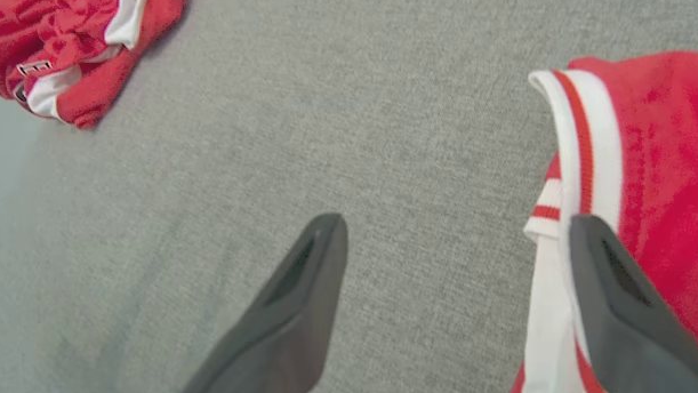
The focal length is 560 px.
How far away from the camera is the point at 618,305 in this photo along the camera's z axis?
0.252ft

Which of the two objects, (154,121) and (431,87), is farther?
(154,121)

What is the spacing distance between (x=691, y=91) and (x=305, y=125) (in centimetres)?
16.9

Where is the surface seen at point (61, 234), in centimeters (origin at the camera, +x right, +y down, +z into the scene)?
(-17.6, 2.4, 37.8)

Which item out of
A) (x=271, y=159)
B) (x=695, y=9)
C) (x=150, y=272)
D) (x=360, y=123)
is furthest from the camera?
(x=150, y=272)

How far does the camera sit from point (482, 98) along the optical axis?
0.20 m

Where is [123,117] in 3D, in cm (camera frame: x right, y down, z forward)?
(-14.1, -5.1, 38.1)

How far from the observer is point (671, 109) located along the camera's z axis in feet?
0.39

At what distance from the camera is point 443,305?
18.1 centimetres

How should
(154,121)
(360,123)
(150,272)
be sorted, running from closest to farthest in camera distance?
(360,123)
(150,272)
(154,121)

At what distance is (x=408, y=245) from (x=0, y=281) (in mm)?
343

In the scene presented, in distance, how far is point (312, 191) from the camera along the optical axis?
0.24m

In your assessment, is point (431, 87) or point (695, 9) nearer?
point (695, 9)

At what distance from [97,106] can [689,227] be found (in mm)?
374

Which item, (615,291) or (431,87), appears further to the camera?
(431,87)

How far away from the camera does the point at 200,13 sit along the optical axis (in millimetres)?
369

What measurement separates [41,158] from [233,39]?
0.21m

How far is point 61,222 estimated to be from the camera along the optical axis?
1.258 feet

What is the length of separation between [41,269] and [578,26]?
1.141ft

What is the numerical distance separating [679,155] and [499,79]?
9.0cm

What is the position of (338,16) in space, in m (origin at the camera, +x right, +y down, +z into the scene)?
(-0.004, -0.086, 0.272)

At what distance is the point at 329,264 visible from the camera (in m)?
0.10

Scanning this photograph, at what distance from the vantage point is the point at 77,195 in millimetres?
382
